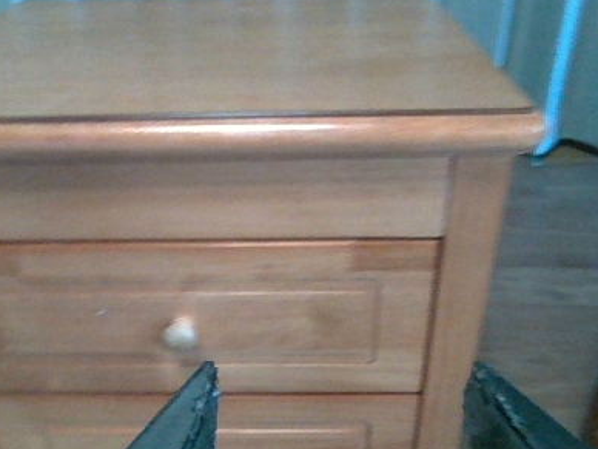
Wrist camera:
- Of the spot at pixel (34, 192) and the spot at pixel (566, 37), which is a longer way from the camera? Tell me briefly.
- It would be the spot at pixel (566, 37).
- Of the drawer at (251, 315) and the spot at pixel (205, 150), which is a longer way from the camera? Tell me briefly.
- It would be the drawer at (251, 315).
- Of the spot at pixel (228, 377) and the spot at pixel (366, 207), which is a longer way from the camera? Tell me briefly.
- It would be the spot at pixel (228, 377).
- Is the spot at pixel (131, 293) less than 800 millimeters from the camera? Return a boolean.
- True
- Range to the spot at pixel (236, 358)? Tell me briefly.
- 484 millimeters, roughly.
- how far away is the drawer at (251, 315) from the spot at pixel (131, 293)
Tell me briefly.
- roughly 90 millimeters
- What is the distance between the spot at pixel (236, 358) and the spot at pixel (34, 192), measured point to point? Tell me briefly.
- My estimate is 197 millimeters.
